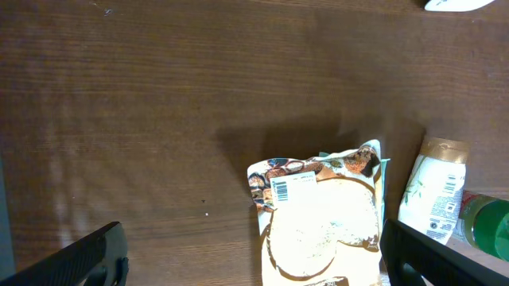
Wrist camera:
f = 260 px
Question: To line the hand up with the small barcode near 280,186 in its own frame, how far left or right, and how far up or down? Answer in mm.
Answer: Right 28 millimeters / down 90 millimeters

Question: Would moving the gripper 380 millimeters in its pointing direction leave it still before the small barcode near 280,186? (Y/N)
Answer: N

